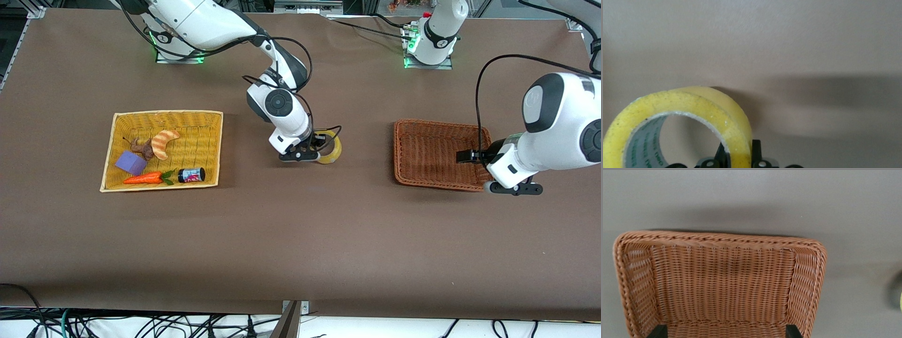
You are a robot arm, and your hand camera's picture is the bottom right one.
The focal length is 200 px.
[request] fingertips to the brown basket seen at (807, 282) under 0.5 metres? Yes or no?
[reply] yes
